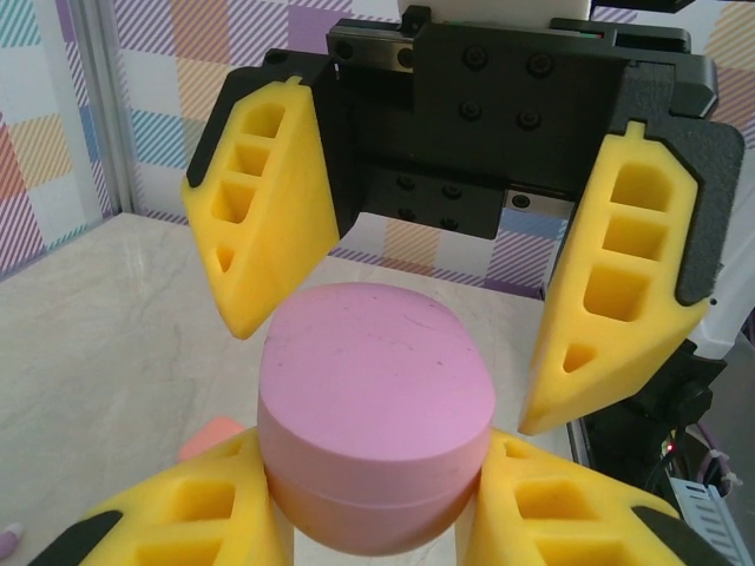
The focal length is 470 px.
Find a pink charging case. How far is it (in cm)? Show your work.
Position in the image: (379, 395)
Edges: (258, 412), (489, 428)
Size in pixels = √((489 − 258)² + (428 − 412)²) = 232 px
True size ≈ 3.3 cm
Distance = focal length × true size ÷ size in pixels = 470 × 3.3 ÷ 232 = 6.7 cm
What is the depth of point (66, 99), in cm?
67.6
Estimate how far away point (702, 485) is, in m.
0.448
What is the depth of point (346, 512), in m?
0.064
